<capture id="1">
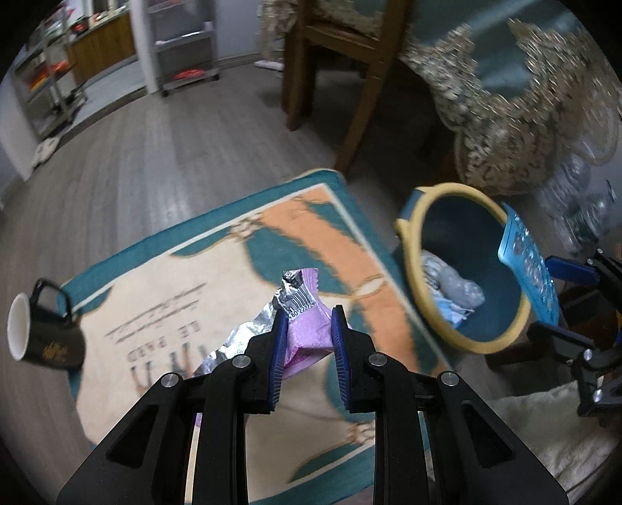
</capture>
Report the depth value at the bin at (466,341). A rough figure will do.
Approx. 23 centimeters.
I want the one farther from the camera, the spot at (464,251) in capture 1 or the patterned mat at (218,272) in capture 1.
The spot at (464,251) in capture 1.
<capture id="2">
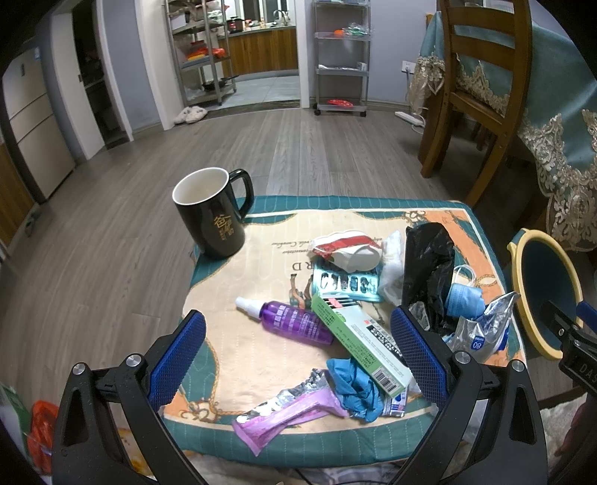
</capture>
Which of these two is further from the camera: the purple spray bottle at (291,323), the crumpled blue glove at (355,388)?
The purple spray bottle.
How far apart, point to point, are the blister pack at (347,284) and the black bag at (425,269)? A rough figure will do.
Approx. 11 centimeters.
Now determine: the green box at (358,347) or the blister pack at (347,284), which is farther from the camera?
The blister pack.
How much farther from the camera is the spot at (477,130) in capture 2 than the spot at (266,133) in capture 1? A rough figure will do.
39 centimeters.
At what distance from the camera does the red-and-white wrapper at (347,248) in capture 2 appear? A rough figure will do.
Approx. 27 centimeters.
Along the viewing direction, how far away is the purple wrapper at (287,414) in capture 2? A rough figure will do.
Approx. 17 centimeters.
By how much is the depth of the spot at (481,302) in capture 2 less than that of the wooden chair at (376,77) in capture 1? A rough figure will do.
18 centimeters.
